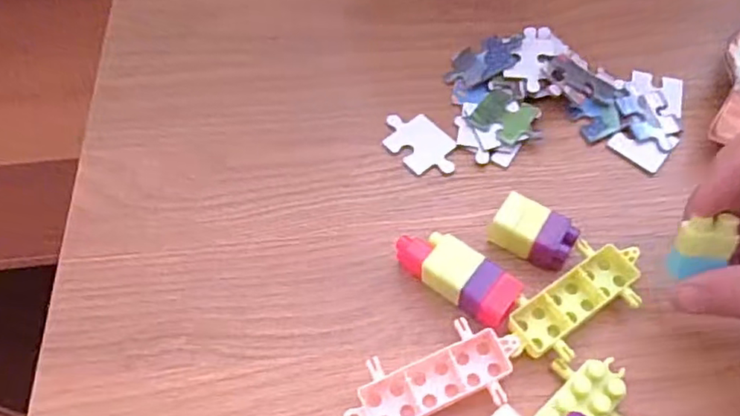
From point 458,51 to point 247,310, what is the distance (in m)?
0.179

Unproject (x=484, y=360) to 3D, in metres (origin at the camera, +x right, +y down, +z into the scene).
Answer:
(0.047, 0.063, 0.230)

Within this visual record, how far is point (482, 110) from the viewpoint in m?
0.295

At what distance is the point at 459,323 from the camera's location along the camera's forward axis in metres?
0.231

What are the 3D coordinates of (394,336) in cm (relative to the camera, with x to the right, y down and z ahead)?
(1.1, 5.5, 24.4)

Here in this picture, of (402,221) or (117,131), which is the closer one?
(402,221)

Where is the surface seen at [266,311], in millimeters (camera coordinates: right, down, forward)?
(-45, 45, 254)

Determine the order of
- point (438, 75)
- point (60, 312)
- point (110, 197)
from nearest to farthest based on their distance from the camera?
point (60, 312) → point (110, 197) → point (438, 75)

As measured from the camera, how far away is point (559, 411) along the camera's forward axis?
0.207 meters

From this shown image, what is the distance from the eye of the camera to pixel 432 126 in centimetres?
29.6

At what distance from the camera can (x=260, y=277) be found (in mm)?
263

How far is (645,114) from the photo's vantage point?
291 mm

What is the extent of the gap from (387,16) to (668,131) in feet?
0.562

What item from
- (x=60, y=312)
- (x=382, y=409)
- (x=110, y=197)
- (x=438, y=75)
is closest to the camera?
(x=382, y=409)

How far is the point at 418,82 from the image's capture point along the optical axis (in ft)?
1.038

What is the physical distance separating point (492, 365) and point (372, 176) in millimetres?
110

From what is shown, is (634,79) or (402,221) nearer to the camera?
(402,221)

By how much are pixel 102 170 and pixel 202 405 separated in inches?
5.12

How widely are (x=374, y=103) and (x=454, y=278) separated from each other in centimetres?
11.8

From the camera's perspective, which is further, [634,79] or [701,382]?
[634,79]

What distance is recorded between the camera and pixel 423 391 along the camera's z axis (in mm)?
225

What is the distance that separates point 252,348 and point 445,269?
0.291 ft

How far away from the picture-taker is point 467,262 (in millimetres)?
238
